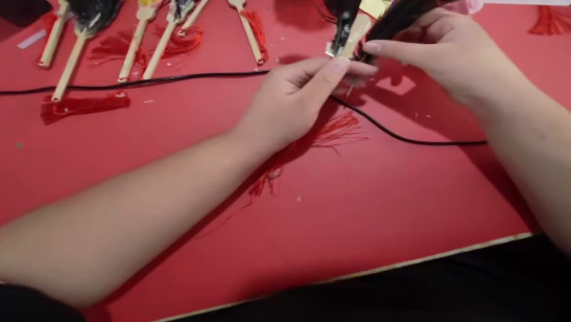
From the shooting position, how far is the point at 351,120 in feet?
1.177

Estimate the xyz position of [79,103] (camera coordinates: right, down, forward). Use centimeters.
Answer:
(-23.3, -8.8, 38.6)

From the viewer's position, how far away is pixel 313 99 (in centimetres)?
27.7

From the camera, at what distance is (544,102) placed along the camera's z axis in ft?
0.828

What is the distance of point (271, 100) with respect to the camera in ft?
0.908

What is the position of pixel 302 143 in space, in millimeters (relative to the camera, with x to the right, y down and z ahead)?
(19, -26, 359)

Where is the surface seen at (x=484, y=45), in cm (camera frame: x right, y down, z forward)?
(16.3, -12.3, 25.0)

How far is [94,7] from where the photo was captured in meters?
0.389

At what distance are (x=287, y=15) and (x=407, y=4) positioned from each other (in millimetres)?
174

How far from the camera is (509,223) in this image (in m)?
0.343

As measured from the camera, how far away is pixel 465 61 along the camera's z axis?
25.5 centimetres

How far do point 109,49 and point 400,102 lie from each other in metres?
0.355

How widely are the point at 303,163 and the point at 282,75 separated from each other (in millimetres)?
126

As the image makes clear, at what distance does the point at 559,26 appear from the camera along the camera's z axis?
0.357 metres

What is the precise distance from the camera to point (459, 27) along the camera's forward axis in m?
0.257
